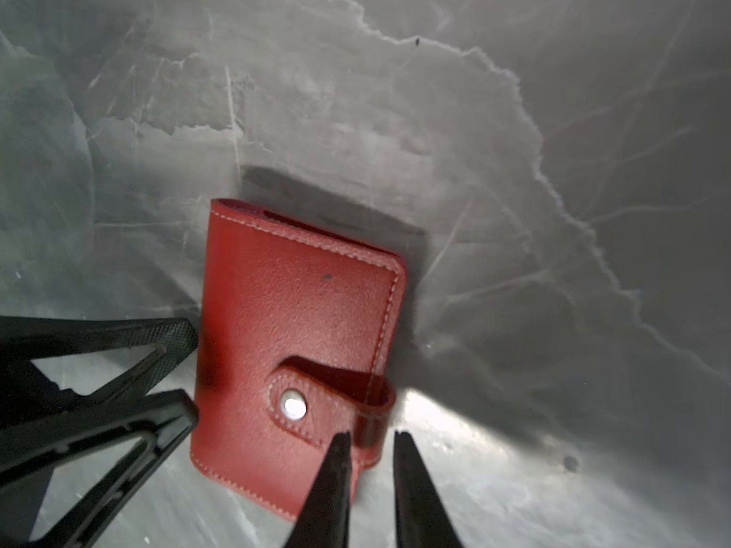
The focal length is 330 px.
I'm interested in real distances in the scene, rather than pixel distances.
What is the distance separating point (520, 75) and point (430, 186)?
0.116ft

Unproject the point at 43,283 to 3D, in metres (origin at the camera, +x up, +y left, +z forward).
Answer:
(-0.005, 0.197, 0.203)

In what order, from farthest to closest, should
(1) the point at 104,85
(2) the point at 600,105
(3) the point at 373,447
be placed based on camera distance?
(1) the point at 104,85
(3) the point at 373,447
(2) the point at 600,105

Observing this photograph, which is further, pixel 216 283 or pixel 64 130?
pixel 64 130

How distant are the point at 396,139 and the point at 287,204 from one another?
46 mm

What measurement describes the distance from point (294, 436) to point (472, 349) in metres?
0.07

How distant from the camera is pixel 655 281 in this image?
0.08 m

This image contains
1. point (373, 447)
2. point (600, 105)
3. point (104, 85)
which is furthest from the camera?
point (104, 85)

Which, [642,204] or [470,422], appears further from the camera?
[470,422]

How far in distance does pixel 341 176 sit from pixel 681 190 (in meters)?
0.09

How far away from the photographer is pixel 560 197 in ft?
0.28

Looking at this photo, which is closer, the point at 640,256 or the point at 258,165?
the point at 640,256

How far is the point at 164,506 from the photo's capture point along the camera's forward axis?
19.1 cm

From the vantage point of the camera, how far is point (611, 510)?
96 millimetres

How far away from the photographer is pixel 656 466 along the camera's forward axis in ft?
0.29

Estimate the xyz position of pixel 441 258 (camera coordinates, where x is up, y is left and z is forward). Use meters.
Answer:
(0.005, -0.024, 0.102)

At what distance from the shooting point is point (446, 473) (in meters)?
0.12

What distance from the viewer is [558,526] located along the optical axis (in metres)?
0.10

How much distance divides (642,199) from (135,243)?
0.20 m

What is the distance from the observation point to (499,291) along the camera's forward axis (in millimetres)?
97

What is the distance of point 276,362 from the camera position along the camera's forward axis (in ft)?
0.37

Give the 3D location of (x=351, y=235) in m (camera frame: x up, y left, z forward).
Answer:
(0.013, 0.005, 0.113)

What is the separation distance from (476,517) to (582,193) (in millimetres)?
103
